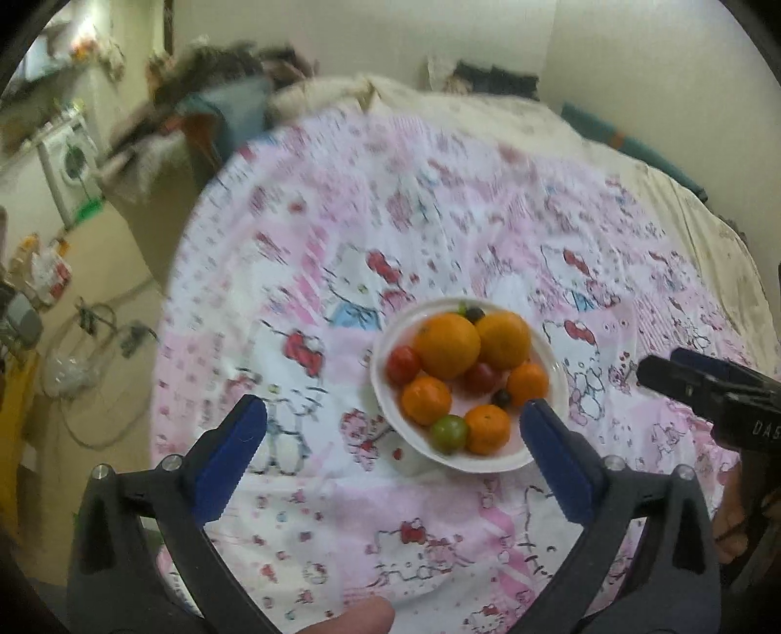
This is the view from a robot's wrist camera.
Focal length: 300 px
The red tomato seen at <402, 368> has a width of 3.3 centimeters.
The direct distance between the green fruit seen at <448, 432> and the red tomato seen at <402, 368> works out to 6.7 centimeters.
